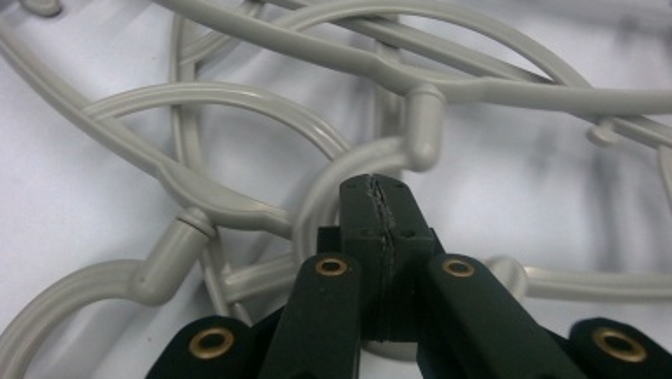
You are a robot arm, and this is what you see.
Seen from the camera, the spot at pixel (455, 51) lies at a depth of 15.1 cm.
The distance between the lens and the spot at pixel (429, 338) is 6.9 cm.
In camera coordinates, the spot at pixel (557, 313) has a depth of 13.8 cm.
The distance from the camera to the spot at pixel (502, 127) is 17.0 cm.
Along the camera's viewing axis, the spot at pixel (392, 331) is 7.8 cm out.
The range from the camera to the spot at pixel (648, 77) is 18.5 cm.
The estimated depth of the spot at pixel (86, 6) from the camera is 19.0 cm.
